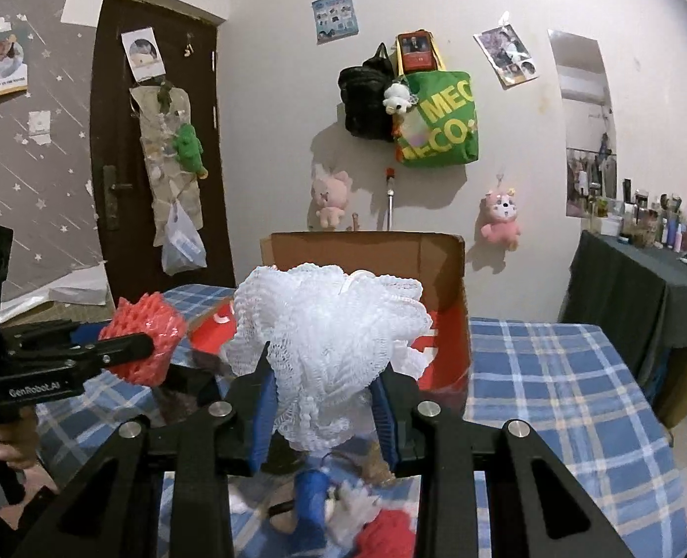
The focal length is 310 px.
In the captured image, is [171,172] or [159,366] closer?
[159,366]

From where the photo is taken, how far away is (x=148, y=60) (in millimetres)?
910

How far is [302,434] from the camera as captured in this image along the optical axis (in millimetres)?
107

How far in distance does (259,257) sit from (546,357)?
1539 mm

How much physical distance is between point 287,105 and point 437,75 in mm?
761

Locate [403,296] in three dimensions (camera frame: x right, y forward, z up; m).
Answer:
(0.025, 0.127, -0.008)

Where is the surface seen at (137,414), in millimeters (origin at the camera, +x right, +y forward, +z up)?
(-246, 281, -168)

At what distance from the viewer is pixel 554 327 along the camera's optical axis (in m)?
0.430

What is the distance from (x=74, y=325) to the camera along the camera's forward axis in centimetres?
16.6

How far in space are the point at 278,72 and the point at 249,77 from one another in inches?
7.18

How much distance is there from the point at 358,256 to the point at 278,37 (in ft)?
4.698

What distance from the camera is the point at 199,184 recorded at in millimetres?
1411

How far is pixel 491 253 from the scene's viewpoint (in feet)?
4.112

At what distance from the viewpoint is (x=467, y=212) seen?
4.054 feet

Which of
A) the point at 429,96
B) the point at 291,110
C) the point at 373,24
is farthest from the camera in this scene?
the point at 291,110

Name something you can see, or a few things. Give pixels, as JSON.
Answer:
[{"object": "white mesh bath pouf", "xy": [324, 348]}]

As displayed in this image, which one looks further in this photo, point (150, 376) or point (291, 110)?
point (291, 110)

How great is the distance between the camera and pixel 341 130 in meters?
1.293
